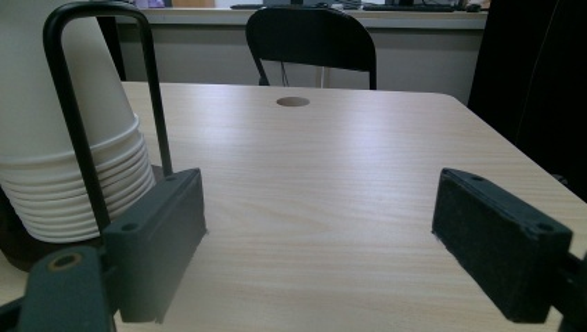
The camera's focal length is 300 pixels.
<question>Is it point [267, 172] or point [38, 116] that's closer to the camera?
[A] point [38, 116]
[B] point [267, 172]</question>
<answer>A</answer>
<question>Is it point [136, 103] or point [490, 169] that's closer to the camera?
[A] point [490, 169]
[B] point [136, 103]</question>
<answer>A</answer>
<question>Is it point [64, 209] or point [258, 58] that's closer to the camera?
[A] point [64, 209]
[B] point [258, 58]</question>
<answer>A</answer>
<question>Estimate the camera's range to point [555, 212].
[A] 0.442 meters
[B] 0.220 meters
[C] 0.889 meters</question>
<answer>B</answer>
